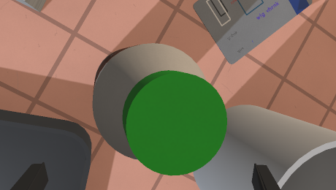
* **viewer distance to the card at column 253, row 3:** 22.7 cm.
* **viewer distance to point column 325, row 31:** 24.5 cm.
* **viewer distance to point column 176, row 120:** 8.8 cm.
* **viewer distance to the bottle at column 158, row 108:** 8.6 cm.
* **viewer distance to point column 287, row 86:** 24.3 cm.
